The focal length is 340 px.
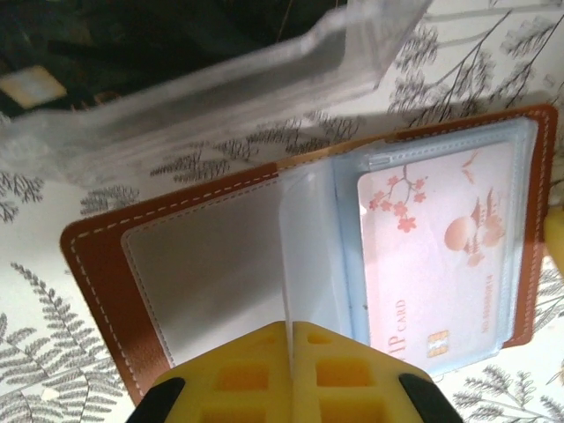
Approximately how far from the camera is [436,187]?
0.354 feet

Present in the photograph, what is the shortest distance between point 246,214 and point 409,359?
0.084 m

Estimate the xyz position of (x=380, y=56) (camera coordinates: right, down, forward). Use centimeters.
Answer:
(3.1, -5.0, 10.9)

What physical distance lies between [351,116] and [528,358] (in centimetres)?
14.4

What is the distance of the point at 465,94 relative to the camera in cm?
11.6

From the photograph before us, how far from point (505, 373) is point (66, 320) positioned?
19.3 centimetres

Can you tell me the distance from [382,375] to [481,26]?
11.1 centimetres

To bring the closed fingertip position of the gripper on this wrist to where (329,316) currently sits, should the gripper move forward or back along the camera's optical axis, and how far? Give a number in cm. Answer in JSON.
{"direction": "forward", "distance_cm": 2.6}

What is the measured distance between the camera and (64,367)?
133 millimetres

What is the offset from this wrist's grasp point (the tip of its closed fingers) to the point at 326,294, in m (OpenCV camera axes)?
(0.012, -0.006, 0.025)

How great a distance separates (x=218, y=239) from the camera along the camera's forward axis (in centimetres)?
11.2

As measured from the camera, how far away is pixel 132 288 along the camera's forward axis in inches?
4.24

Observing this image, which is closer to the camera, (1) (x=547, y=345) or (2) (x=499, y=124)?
(2) (x=499, y=124)

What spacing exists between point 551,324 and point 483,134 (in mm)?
106

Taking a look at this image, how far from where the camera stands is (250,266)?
11.7cm

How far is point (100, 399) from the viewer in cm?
14.0

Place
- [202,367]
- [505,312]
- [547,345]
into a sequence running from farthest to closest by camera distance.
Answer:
[547,345]
[505,312]
[202,367]

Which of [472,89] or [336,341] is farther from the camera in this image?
[472,89]

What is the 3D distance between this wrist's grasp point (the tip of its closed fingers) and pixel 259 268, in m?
0.030

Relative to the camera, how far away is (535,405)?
17.1cm

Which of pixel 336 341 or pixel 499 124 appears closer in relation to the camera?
pixel 336 341

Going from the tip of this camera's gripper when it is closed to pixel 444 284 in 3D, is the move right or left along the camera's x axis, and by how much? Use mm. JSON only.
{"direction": "right", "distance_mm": 55}

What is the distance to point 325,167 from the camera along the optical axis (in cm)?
11.1

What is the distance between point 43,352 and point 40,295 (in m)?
0.025

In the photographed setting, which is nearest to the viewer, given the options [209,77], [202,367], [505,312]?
[202,367]

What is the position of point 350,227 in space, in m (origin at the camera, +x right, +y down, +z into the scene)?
(0.021, 0.005, 0.110)

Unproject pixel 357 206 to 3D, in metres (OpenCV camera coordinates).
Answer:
(0.022, -0.002, 0.106)
